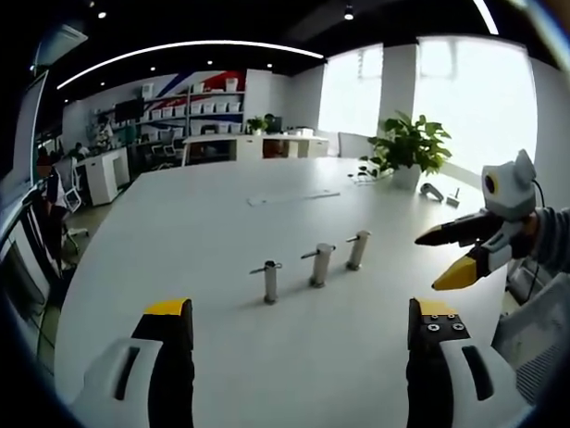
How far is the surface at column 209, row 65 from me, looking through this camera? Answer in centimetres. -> 394.5 cm
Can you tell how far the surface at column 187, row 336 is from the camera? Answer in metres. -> 0.072 m
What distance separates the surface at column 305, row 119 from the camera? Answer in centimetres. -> 456.9 cm
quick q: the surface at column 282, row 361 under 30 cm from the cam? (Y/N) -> Y
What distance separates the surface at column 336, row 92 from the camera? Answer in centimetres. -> 343.9 cm
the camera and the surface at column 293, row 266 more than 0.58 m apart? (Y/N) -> N
